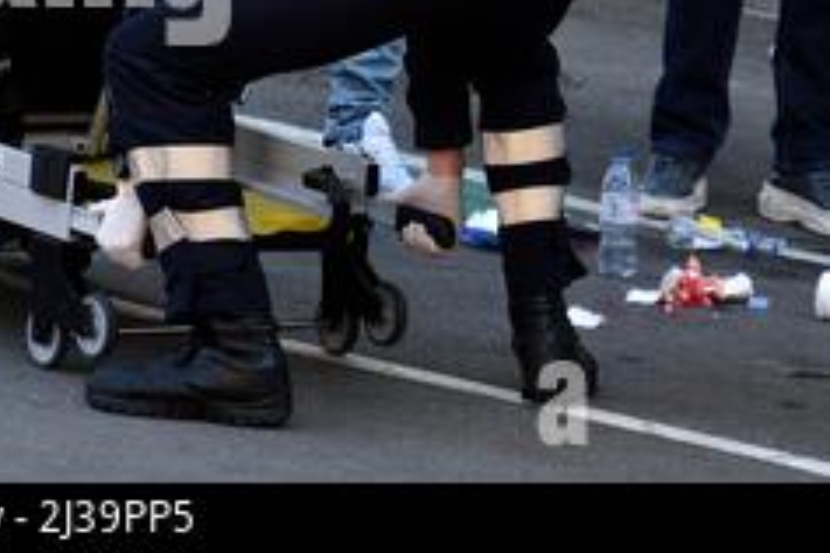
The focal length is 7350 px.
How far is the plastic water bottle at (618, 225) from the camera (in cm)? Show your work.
Endpoints: (619, 156), (618, 278)
Physical size ≈ 28.3 cm
Size in the image = sqrt((619 - 618)^2 + (278 - 156)^2) = 122 px
Depth = focal length * physical size / size in the image = 7350 * 28.3 / 122 = 1705.0 cm
